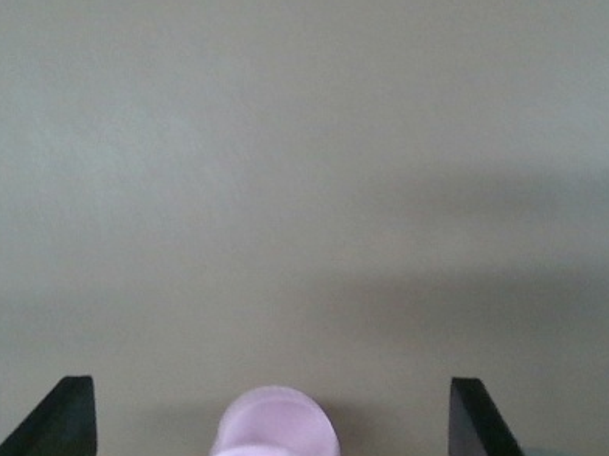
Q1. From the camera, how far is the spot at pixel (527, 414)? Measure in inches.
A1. about 16.5in

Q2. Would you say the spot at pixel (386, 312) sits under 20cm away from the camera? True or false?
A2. false

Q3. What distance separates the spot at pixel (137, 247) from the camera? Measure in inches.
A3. about 16.6in

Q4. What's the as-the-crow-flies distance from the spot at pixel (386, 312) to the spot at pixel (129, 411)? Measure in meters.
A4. about 0.193m

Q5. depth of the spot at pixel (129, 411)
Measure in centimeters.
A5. about 43.2cm

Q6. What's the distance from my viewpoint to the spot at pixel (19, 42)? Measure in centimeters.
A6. about 41.1cm

